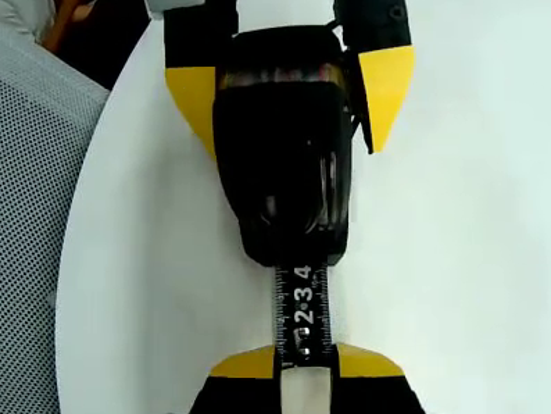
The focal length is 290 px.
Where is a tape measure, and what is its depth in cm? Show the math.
Pixel: (303, 345)
Edge pixels: (275, 316), (328, 315)
Apparent span = sqrt((328 - 275)^2 + (316 - 315)^2) = 53 px
Physical span: about 2.3 cm
Depth = focal length * physical span / apparent span = 290 * 2.3 / 53 = 12.6 cm
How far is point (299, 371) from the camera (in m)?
0.121
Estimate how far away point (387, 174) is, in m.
0.156
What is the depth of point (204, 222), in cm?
15.4
